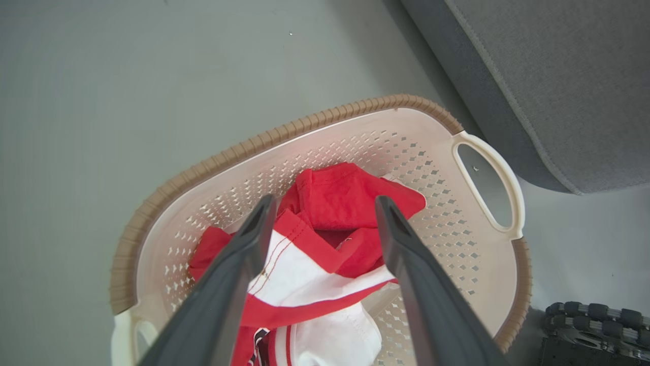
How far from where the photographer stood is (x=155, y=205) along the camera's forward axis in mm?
131

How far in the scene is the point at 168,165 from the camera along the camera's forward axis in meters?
0.283

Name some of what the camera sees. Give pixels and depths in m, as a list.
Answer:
- grey seat (559, 77): 0.273 m
- cream basket (168, 243): 0.157 m

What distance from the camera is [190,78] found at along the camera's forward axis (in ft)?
1.018

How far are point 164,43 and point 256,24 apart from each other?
0.129 metres

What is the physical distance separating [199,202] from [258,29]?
1.035ft

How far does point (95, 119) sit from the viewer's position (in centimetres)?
26.6

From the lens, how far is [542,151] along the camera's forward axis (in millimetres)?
323

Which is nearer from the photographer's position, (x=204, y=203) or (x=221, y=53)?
(x=204, y=203)

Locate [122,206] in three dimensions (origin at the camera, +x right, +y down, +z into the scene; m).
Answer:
(-0.222, 0.012, 0.261)

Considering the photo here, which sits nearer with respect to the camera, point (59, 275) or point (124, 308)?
point (124, 308)

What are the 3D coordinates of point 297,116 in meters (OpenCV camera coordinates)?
(-0.040, -0.112, 0.350)

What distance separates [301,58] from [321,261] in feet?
1.049

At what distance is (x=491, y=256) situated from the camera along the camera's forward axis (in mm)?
245

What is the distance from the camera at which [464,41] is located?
338 mm

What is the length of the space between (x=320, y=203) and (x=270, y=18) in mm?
313

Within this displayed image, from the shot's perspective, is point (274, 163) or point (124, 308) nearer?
point (124, 308)

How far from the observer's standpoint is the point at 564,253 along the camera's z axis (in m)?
0.487
